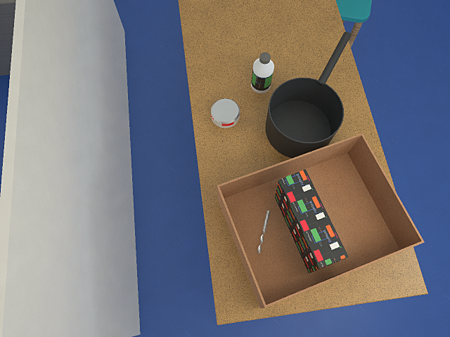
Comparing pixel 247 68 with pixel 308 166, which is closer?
pixel 308 166

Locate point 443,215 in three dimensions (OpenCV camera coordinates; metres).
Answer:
(0.965, 0.210, 1.654)

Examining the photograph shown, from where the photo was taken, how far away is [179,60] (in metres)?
1.95

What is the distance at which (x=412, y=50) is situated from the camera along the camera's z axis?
1.97m

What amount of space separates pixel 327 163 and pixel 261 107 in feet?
0.84

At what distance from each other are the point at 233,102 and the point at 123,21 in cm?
126.6

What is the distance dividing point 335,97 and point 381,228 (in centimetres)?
37.1

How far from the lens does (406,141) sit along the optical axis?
1.78 metres

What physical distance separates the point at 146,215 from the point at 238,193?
74.7 cm

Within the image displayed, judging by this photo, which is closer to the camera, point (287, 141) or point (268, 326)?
point (287, 141)

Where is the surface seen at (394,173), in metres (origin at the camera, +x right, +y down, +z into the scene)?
(0.780, 0.021, 1.726)

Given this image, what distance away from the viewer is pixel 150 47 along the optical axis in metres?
1.98

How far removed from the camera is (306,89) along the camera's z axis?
1.07 metres

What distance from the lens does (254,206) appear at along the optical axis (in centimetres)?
101.5

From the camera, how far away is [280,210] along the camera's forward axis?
1004 mm

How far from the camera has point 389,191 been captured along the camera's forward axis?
92.3cm

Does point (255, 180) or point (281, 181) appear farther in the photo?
point (255, 180)
